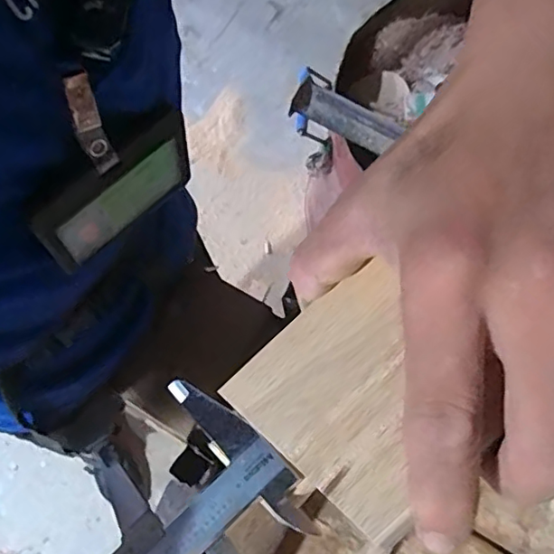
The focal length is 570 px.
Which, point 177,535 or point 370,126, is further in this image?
point 370,126

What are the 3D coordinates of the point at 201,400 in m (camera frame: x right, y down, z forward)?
(-0.027, 0.044, 0.195)

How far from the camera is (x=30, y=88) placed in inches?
9.20

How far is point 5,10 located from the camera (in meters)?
0.210

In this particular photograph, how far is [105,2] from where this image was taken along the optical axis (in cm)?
23.2

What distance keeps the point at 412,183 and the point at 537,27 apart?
5.2 centimetres

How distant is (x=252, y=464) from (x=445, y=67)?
1147mm

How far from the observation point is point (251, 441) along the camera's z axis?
183 millimetres

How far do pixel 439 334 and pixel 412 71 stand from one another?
3.779 ft

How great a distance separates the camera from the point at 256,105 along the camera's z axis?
5.244 ft

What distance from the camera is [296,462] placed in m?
0.175

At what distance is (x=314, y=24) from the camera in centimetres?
171.2

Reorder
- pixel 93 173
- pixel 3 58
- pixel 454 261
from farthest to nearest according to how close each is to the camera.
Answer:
pixel 93 173
pixel 3 58
pixel 454 261

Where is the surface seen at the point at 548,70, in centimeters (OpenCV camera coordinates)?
(7.1, -5.4, 16.1)

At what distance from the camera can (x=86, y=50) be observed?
0.233 m

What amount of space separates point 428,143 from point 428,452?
0.087m

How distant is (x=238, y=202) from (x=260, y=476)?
135.8cm

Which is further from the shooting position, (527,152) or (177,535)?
(177,535)

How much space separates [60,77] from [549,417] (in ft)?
0.722

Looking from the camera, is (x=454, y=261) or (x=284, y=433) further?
(x=284, y=433)

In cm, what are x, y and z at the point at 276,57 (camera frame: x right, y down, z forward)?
(-0.8, -61.2, 166.4)

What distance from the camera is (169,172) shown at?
348 millimetres

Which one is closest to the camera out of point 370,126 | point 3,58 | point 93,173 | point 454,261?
point 454,261
